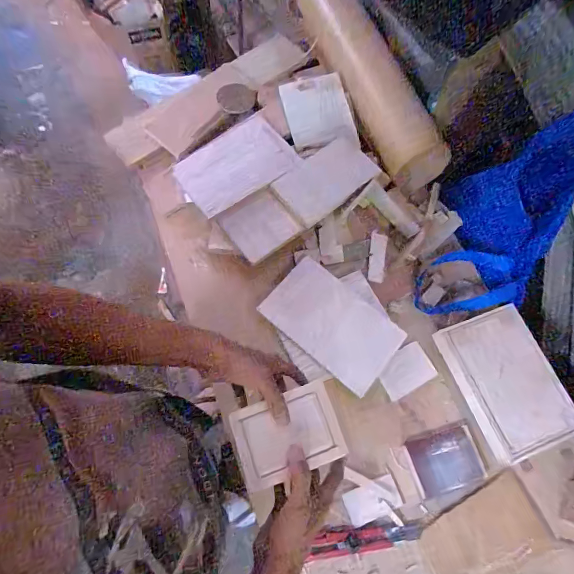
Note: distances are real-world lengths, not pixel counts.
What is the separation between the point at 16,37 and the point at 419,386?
2633mm

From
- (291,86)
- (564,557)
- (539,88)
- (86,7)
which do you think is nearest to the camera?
(564,557)

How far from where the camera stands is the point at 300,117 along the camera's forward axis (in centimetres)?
75.0

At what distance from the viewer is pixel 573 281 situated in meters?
0.77

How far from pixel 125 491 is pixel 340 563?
40.7 cm

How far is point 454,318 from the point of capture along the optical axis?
0.65 m

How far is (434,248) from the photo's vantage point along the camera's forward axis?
27.25 inches

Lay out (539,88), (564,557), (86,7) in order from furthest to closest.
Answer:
1. (86,7)
2. (539,88)
3. (564,557)

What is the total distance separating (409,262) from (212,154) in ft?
1.35

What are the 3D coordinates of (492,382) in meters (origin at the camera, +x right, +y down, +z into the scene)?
(0.324, 0.150, 0.586)

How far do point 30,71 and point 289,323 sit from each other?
7.108ft

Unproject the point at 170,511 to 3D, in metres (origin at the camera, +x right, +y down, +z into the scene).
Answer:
(-0.099, 0.190, 0.315)

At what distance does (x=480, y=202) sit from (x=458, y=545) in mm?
567

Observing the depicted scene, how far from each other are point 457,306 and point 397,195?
0.25m

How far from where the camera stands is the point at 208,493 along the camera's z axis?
0.38 m

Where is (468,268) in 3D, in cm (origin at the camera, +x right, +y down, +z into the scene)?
(32.2, -3.3, 66.1)

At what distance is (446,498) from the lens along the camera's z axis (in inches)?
22.00

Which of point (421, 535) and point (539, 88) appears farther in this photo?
point (539, 88)

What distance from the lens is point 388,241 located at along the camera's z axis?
0.70 m

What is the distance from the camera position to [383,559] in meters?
0.54

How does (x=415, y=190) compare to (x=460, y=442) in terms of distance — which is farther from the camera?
(x=415, y=190)

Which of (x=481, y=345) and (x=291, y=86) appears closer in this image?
(x=481, y=345)

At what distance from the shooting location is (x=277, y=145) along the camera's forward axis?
0.69m
